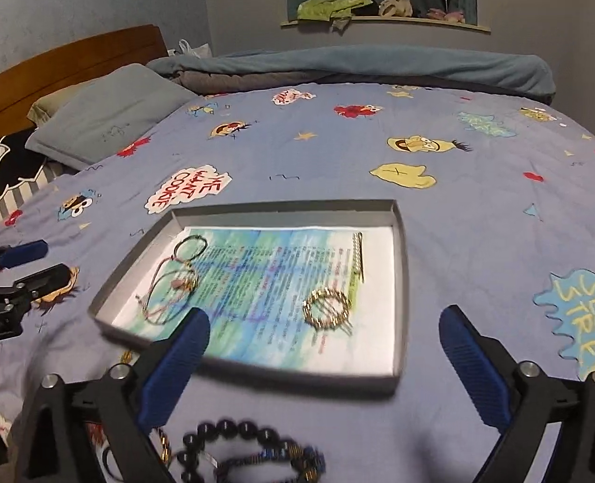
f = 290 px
Q: If I'm looking through this camera, how far away is the surface at (x=159, y=379)?
A: 0.070 meters
Q: If I'm looking through this camera, how far away is the surface at (x=202, y=297)?
A: 0.275 meters
Q: If I'm looking through this camera, how far away is the surface at (x=526, y=61)?
A: 0.676 meters
Q: If I'm looking through this camera, how far away is the surface at (x=562, y=265)?
A: 0.206 meters
Q: If I'm looking through this camera, how far away is the surface at (x=149, y=376)?
A: 0.068 meters
